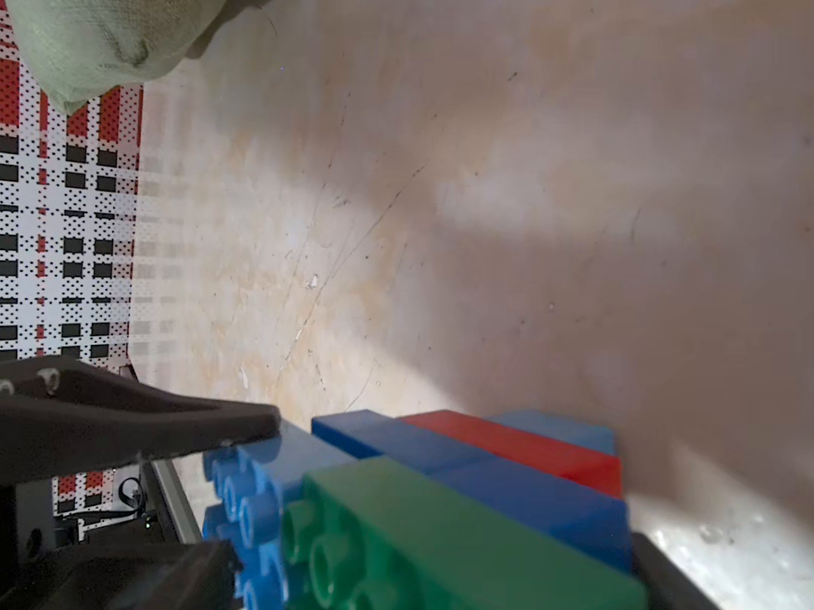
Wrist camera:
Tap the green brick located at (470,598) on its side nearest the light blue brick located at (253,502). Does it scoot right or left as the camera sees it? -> right
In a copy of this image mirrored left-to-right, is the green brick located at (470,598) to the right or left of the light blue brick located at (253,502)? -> left
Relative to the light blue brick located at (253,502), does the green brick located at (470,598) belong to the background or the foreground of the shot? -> the foreground
